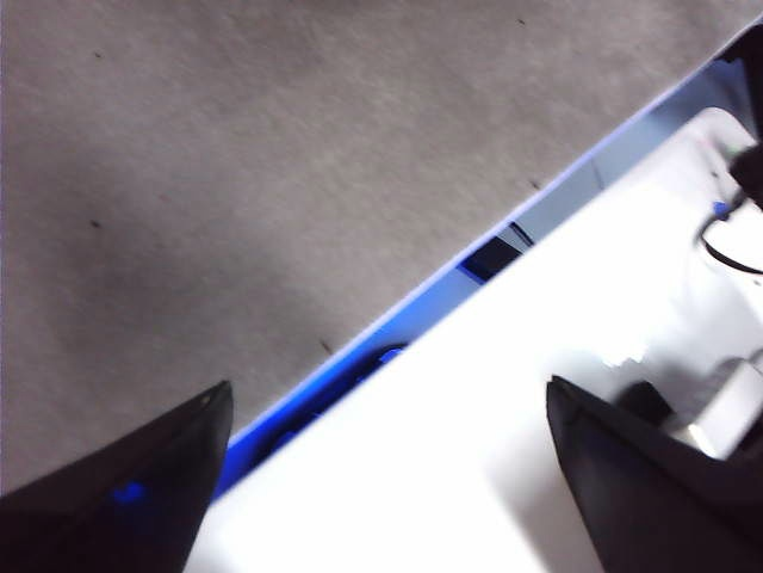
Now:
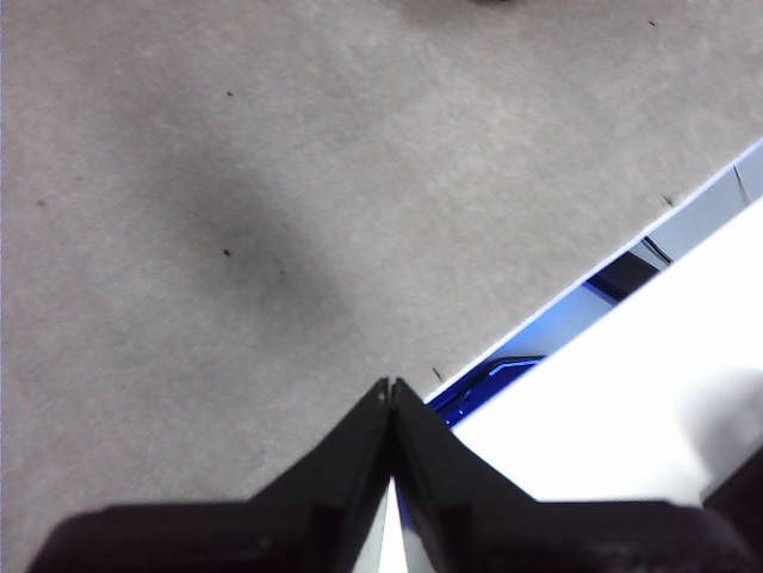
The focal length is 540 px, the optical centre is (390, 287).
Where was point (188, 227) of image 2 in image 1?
[49, 196]
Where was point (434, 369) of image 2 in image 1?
[322, 342]
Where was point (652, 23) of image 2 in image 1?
[521, 21]
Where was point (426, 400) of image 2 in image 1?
[314, 373]
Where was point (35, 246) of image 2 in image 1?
out of view
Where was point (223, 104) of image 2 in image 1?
[89, 66]
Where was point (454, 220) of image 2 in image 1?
[341, 196]
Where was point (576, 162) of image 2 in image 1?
[454, 146]
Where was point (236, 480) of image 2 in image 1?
hidden
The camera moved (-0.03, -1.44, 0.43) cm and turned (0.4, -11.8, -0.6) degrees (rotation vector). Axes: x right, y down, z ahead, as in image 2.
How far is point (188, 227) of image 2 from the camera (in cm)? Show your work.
In image 1: (49, 196)
Lens distortion: small
With the camera's turn undone = (49, 196) rotated by (-0.4, 11.8, 0.6) degrees = (189, 206)
Disparity in y = 206 − 227 = -21 px
Pixels from centre = 206 − 287 = -81 px
Depth = (focal length × move down − pixels from centre × move ahead) / disparity = (540 × (-1.44) − (-81) × 0.43) / (-21) = (-777.6 − (-34.83)) / (-21) = -742.77 / (-21) = 35.4 cm
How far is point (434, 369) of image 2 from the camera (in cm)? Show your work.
In image 1: (322, 342)
Lens distortion: small
With the camera's turn undone = (322, 342) rotated by (-0.4, 11.8, 0.6) degrees = (433, 345)
Disparity in y = 345 − 369 = -24 px
Pixels from centre = 345 − 287 = 58 px
Depth = (focal length × move down − pixels from centre × move ahead) / disparity = (540 × (-1.44) − 58 × 0.43) / (-24) = (-777.6 − 24.94) / (-24) = -802.54 / (-24) = 33.4 cm
